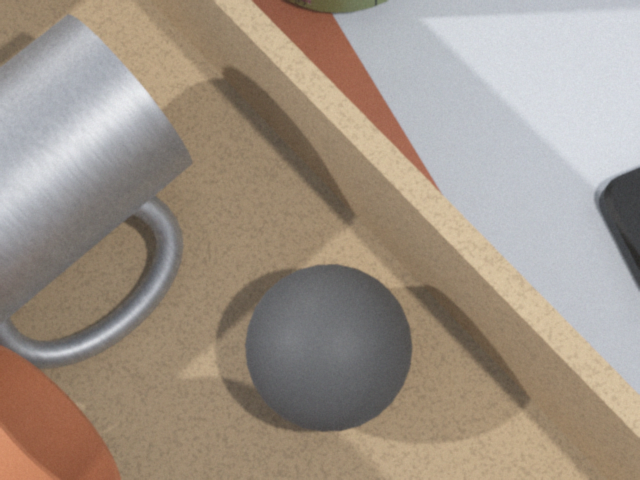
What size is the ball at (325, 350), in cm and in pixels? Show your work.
Real size ≈ 5.5 cm
Edge pixels: (270, 406), (387, 289)
Size in the image = √((387 - 270)² + (406 - 289)²) = 165 px
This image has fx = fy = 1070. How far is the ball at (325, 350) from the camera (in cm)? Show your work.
Distance = focal length × real size / size in the image = 1070 × 5.5 / 165 = 35.7 cm
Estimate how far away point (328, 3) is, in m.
0.418
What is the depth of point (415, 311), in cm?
39.5
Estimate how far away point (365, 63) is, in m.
0.427
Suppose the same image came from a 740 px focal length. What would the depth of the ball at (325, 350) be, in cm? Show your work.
Distance = focal length × real size / size in the image = 740 × 5.5 / 165 = 24.7 cm
